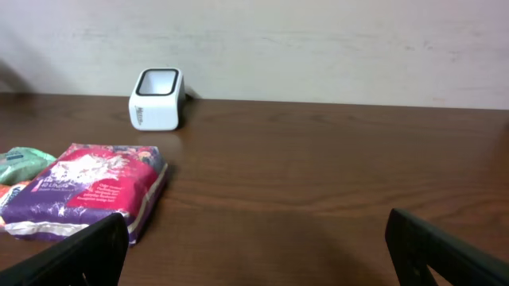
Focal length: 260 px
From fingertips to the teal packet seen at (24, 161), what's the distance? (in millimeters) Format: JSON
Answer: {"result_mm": 390}
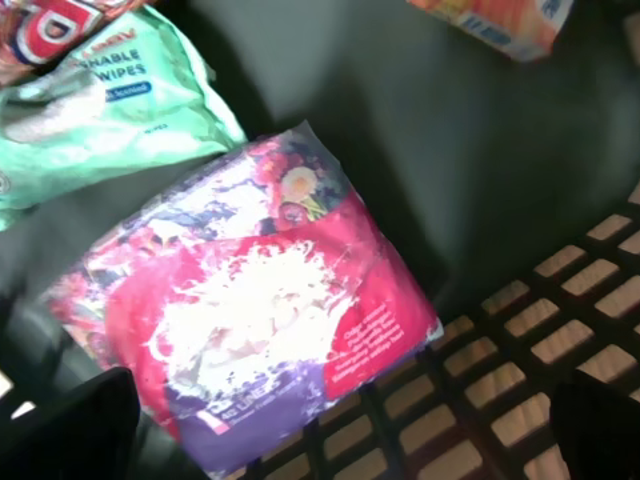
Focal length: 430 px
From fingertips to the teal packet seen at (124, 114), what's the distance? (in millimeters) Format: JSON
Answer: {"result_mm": 144}
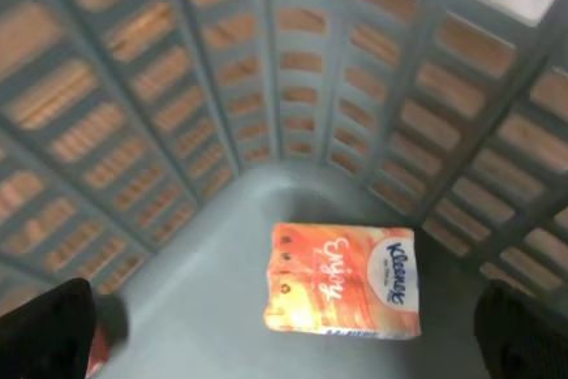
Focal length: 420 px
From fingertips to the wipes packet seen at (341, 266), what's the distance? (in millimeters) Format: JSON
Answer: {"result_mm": 124}
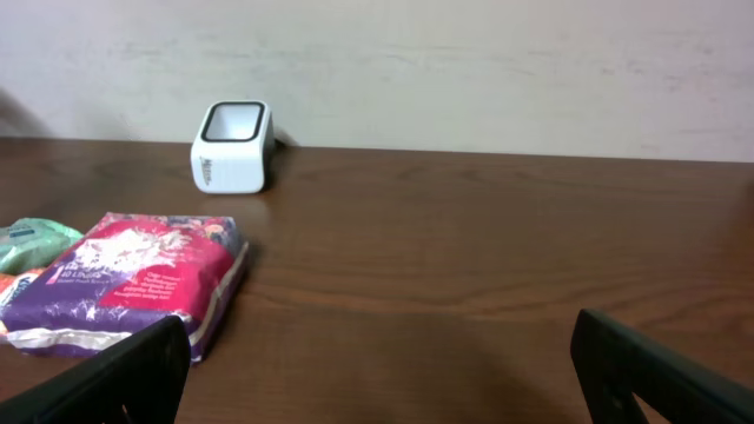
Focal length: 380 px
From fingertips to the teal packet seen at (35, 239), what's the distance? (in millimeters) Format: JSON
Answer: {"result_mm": 390}
